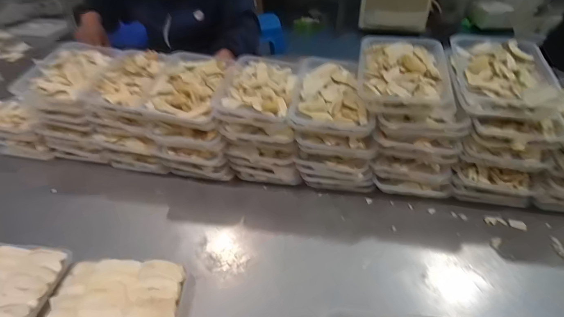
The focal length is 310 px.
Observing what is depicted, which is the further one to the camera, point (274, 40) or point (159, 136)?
point (274, 40)

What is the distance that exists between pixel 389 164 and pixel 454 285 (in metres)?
0.212

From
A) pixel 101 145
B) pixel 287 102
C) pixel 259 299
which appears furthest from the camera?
pixel 101 145

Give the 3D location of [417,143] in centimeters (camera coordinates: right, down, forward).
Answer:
(21.7, -2.3, 49.5)

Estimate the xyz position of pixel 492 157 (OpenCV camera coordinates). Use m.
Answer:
(0.340, -0.002, 0.499)

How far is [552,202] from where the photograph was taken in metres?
0.549

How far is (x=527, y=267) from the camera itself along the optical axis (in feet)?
1.610

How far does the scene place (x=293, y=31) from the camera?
2575 millimetres

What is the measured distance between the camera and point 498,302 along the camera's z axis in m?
0.452

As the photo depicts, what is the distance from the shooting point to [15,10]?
1.224 metres

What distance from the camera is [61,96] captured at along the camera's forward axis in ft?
1.846

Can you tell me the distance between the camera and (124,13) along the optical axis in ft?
3.612

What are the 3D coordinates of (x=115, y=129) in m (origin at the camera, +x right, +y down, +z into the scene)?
(-0.310, -0.054, 0.588)

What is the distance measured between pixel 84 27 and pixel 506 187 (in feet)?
3.858

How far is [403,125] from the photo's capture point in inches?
19.18

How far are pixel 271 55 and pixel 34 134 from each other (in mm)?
1630

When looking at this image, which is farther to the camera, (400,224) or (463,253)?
(400,224)

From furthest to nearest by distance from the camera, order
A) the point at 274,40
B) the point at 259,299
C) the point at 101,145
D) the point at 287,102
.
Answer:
the point at 274,40
the point at 101,145
the point at 287,102
the point at 259,299

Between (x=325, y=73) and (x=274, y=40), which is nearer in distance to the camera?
(x=325, y=73)

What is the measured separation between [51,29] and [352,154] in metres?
1.279

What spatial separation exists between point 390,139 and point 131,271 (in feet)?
1.467

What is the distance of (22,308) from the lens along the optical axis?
428 millimetres

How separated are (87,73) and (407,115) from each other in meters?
0.591
